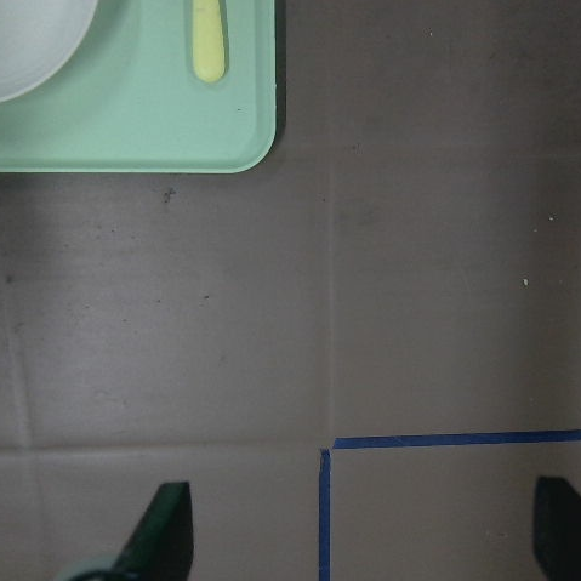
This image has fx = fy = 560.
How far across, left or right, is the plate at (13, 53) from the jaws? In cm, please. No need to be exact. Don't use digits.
Left: twenty-three centimetres.
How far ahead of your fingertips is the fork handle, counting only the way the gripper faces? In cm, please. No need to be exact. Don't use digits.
Twenty-five centimetres.
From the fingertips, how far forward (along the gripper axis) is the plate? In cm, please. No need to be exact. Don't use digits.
Twenty-five centimetres.
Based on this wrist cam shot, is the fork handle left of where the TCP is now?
Yes.
